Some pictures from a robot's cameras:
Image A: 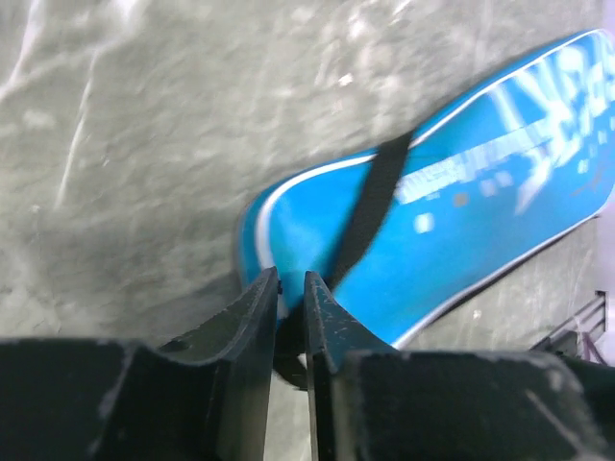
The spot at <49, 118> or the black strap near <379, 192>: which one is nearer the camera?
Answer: spot at <49, 118>
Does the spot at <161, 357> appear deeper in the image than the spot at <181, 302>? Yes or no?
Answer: no
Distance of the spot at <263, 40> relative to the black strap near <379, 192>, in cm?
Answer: 9.5
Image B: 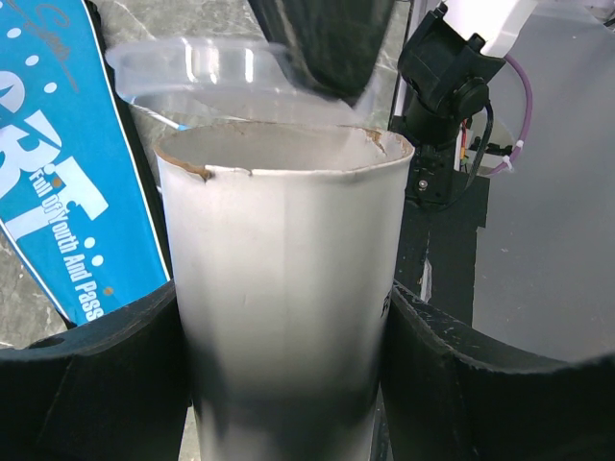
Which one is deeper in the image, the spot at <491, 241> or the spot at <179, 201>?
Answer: spot at <491, 241>
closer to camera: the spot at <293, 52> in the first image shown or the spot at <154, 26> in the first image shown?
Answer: spot at <154, 26> in the first image shown
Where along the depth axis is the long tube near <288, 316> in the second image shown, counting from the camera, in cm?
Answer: 8.8
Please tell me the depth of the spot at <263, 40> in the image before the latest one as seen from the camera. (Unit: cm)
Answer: 18.5
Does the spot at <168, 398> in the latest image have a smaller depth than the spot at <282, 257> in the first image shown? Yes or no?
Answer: yes
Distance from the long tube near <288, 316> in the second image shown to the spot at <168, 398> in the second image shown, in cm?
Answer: 4.6
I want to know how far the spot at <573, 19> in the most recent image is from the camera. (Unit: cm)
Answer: 54.6
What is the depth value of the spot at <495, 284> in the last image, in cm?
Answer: 39.3
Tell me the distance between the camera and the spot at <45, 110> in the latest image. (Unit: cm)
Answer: 45.5
